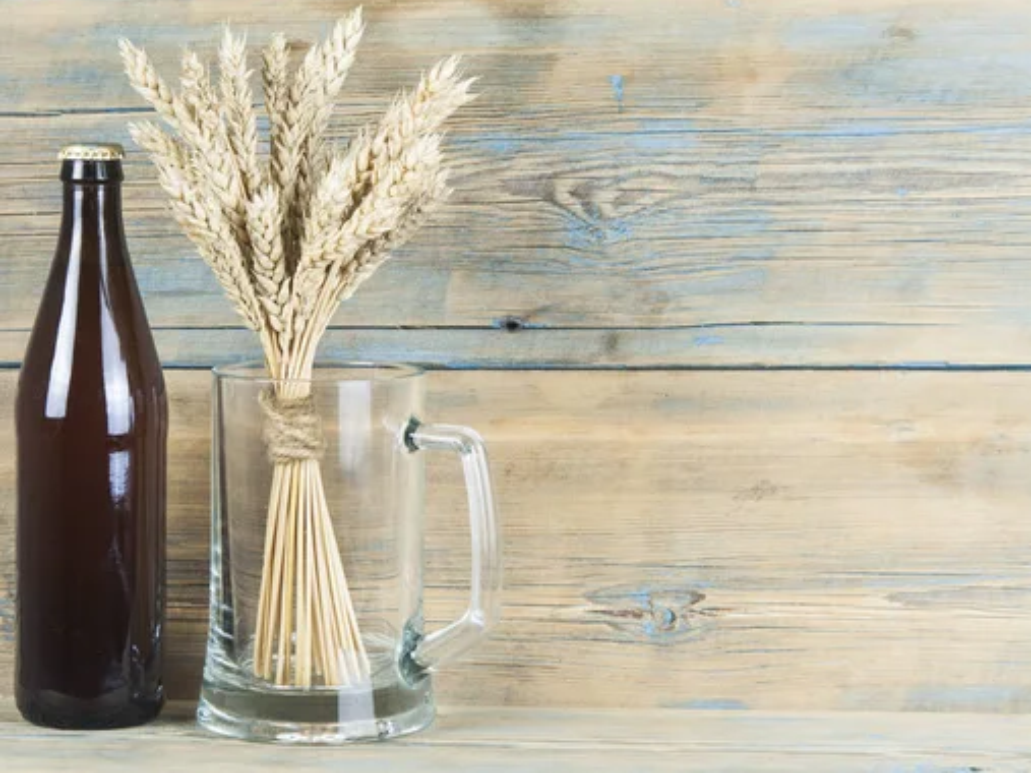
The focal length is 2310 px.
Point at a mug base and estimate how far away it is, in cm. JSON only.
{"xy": [316, 712], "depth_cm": 100.1}
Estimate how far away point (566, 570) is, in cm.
110.2
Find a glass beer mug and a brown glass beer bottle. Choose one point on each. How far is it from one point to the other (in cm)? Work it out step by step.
Glass beer mug: pixel (330, 556), depth ≈ 100.1 cm
Brown glass beer bottle: pixel (90, 474), depth ≈ 102.6 cm
Offset in the image plane ≈ 11.5 cm
Depth offset = 102.6 − 100.1 = 2.5 cm
Distance = √(offset in the image plane² + depth offset²) = √(11.5² + 2.5²) = 11.8 cm
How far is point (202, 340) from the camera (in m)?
1.10
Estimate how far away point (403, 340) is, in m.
1.10
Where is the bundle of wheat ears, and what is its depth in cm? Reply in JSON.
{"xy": [297, 277], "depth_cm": 98.7}
